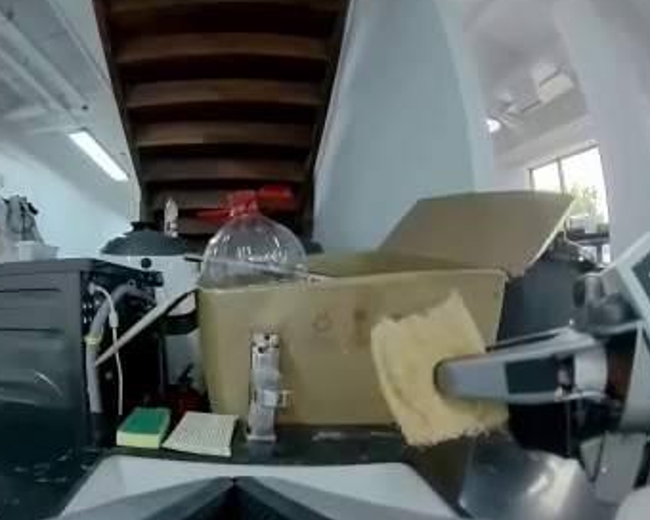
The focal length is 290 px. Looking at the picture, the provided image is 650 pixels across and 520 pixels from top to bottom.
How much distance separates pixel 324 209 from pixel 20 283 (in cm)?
201.3

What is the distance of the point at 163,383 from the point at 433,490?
3.600ft

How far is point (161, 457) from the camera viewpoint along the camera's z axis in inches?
10.84

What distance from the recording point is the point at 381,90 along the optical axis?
1.408 meters

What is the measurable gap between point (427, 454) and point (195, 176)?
210.0 centimetres

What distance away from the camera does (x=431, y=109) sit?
41.28 inches

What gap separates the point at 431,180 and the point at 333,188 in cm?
108.3

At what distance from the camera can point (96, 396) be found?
1.446 feet

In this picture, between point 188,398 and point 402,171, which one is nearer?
point 188,398

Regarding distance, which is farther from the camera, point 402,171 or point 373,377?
point 402,171

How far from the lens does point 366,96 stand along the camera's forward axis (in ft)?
5.181

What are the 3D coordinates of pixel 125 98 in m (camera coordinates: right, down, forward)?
(-1.106, -1.069, 1.436)

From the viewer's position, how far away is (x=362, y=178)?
1612 millimetres

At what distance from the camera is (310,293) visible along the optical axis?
0.442m

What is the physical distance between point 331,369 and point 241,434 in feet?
0.584

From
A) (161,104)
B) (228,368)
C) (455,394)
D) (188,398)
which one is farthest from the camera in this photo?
(161,104)

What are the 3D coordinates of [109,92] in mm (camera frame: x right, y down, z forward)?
(-1667, -1568, 1946)

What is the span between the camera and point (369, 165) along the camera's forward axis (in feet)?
5.013

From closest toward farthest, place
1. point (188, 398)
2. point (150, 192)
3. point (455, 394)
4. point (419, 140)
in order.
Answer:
point (455, 394) < point (188, 398) < point (419, 140) < point (150, 192)

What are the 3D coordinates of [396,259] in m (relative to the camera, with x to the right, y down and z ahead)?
(0.212, -0.005, 0.904)

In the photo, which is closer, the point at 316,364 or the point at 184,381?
the point at 316,364

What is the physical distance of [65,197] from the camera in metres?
2.512

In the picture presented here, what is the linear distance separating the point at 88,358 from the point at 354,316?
0.552 meters
